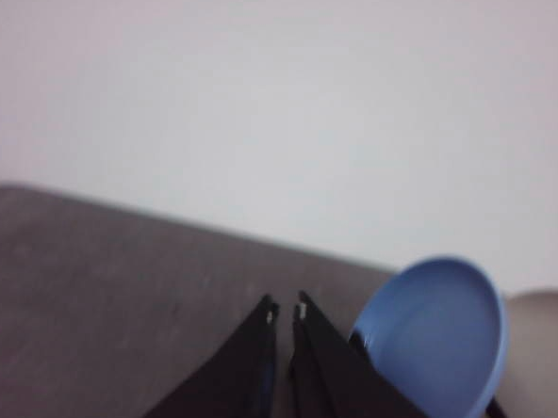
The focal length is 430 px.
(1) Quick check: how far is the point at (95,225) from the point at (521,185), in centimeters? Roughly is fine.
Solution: They're about 74 cm apart.
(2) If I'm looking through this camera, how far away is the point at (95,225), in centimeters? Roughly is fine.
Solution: The depth is 71 cm.
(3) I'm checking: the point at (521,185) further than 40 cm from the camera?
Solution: yes
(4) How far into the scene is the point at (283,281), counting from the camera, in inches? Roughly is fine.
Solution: Around 28 in.
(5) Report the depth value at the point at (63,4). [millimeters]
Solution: I'd say 664 mm.
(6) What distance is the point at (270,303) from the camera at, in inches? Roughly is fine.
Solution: The depth is 5 in.
